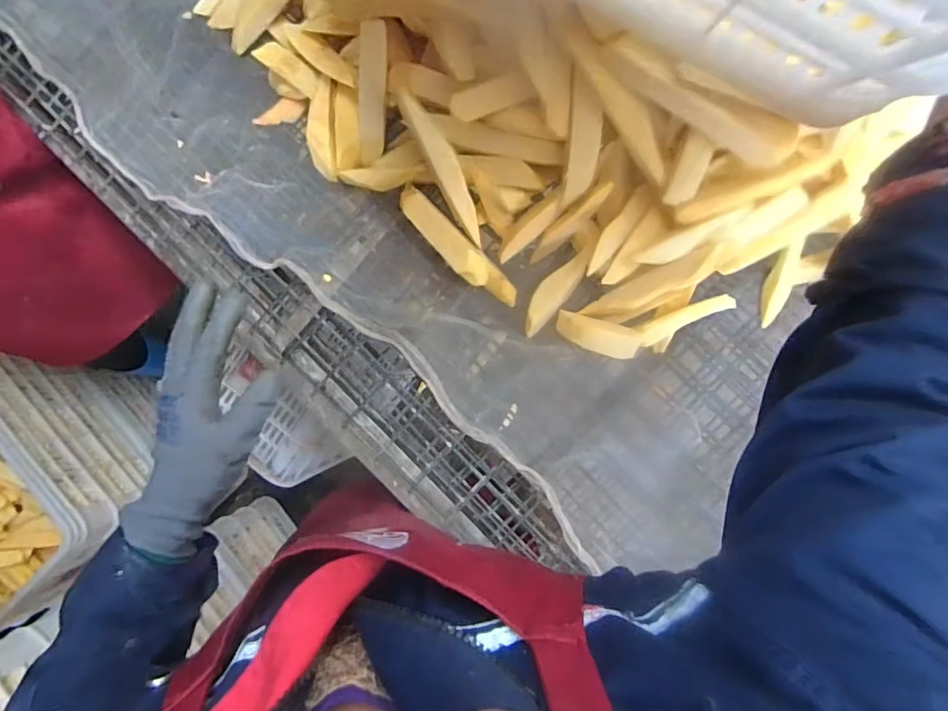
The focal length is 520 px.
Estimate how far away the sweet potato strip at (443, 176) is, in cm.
54.3
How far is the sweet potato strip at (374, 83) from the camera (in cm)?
56.1
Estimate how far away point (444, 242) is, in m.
0.551
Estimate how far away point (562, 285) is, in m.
0.553
